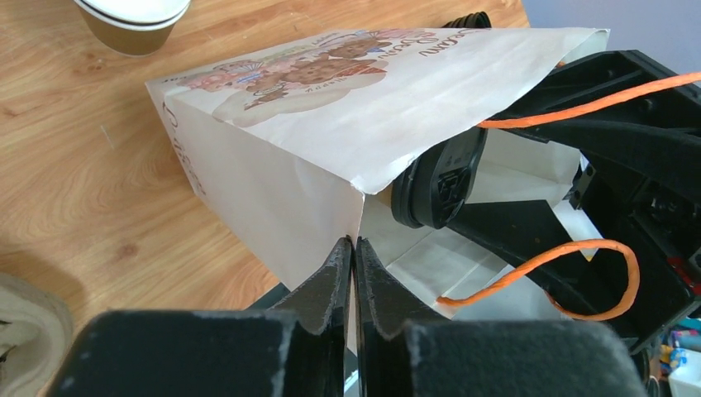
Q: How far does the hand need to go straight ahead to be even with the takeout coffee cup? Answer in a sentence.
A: In the pointing direction, the distance still to close between the jaws and the takeout coffee cup is 174 mm.
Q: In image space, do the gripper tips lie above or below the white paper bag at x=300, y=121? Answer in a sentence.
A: The gripper tips appear below the white paper bag at x=300, y=121 in the picture.
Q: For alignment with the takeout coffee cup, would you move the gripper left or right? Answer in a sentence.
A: In this image, the takeout coffee cup sits on the gripper's left.
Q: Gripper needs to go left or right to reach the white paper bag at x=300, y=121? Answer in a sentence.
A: Relative to the gripper, the white paper bag is on the left.
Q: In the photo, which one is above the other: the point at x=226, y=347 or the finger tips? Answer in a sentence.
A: The finger tips appear above the point at x=226, y=347 in the photo.
